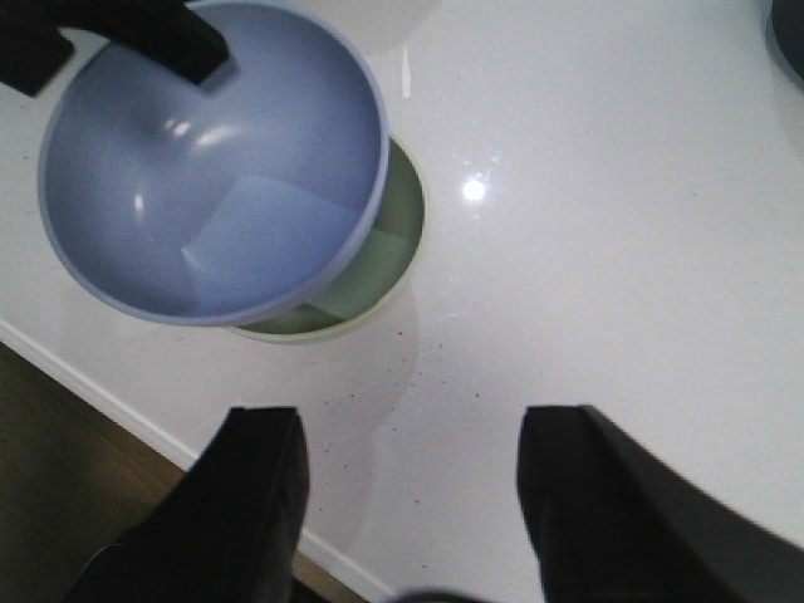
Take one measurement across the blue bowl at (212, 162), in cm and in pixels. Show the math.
True size ≈ 13.7 cm
Edge pixels: (52, 244), (379, 93)
Size in the image = √((379 − 52)² + (244 − 93)²) = 360 px
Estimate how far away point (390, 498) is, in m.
0.310
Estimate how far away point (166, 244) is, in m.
0.282
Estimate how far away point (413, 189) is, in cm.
31.2
